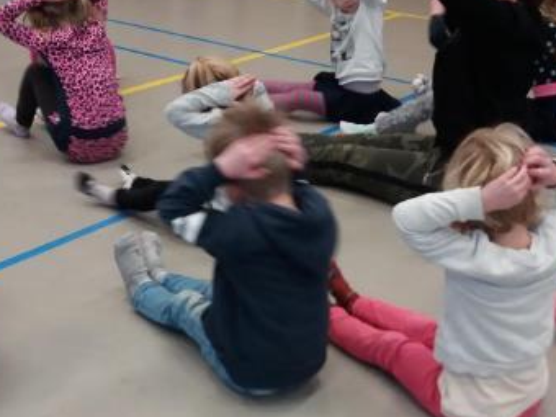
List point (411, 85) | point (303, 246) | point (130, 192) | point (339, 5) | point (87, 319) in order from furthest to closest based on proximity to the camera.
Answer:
point (411, 85), point (339, 5), point (130, 192), point (87, 319), point (303, 246)

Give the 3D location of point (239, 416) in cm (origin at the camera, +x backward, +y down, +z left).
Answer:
(-218, 50, 9)

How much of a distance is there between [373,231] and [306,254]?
1.24 metres

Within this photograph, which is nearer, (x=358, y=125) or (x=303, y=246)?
(x=303, y=246)

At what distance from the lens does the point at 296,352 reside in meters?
2.10

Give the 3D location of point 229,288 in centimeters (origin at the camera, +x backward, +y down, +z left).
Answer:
(-211, 19, 11)

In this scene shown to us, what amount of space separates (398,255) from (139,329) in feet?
3.10

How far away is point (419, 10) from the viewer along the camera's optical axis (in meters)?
6.71

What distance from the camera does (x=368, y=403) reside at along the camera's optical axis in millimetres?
2246

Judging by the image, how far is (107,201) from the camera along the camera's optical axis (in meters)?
3.25

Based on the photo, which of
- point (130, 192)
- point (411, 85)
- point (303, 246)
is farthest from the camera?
point (411, 85)

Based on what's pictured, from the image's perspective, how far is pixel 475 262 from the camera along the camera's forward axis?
76.1 inches

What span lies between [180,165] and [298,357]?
1704 millimetres

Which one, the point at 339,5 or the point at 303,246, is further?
the point at 339,5

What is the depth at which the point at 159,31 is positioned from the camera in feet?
18.9

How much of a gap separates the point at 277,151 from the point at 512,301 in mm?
599

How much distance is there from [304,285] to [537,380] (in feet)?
1.90

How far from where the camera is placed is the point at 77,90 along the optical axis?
3.58m

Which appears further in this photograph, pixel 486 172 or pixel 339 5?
pixel 339 5

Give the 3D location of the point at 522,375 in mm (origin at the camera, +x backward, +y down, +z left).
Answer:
(-2079, 376, -549)

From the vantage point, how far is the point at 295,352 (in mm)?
2098

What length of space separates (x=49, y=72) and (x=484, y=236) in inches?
89.2

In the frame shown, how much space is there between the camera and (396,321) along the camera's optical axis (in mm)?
2440
